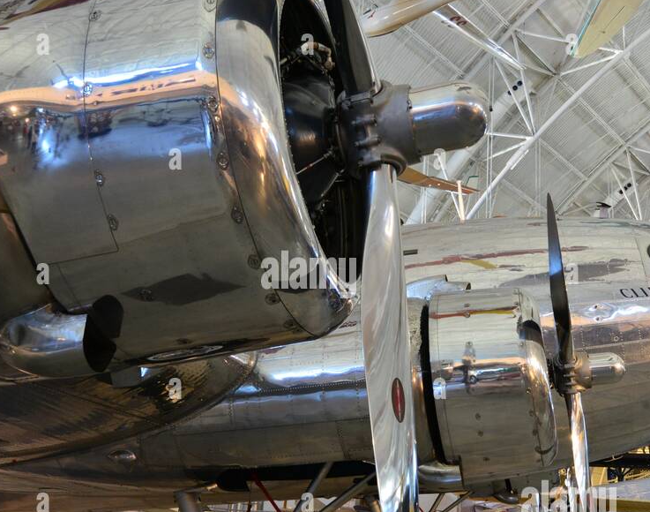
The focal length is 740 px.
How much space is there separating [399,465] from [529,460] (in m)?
2.24

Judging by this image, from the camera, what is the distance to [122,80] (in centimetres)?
265

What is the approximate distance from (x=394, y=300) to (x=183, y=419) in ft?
6.82

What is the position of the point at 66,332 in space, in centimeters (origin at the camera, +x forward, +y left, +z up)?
(279, 99, -29)

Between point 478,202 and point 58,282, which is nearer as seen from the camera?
point 58,282

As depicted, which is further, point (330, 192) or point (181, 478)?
point (181, 478)

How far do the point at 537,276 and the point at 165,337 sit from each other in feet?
14.5

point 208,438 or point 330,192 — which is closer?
point 330,192

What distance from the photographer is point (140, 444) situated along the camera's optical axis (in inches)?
187

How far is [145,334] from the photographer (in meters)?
2.87

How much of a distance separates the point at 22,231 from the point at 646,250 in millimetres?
5759

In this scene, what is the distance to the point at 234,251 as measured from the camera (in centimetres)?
265

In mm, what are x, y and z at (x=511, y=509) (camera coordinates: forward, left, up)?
(19510, -5038, -6839)

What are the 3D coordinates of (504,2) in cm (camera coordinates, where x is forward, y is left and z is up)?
(2355, -552, 774)

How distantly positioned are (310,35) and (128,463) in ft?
10.2

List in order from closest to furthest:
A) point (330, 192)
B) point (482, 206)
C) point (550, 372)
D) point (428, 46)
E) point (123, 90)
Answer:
point (123, 90) < point (330, 192) < point (550, 372) < point (428, 46) < point (482, 206)

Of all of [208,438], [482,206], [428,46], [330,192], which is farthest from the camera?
[482,206]

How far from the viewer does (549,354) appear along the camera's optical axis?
578 cm

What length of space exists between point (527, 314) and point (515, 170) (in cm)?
2584

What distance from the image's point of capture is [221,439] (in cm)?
463

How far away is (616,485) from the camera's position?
23837 mm

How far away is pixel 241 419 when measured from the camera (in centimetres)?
458

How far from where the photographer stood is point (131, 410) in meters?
4.24
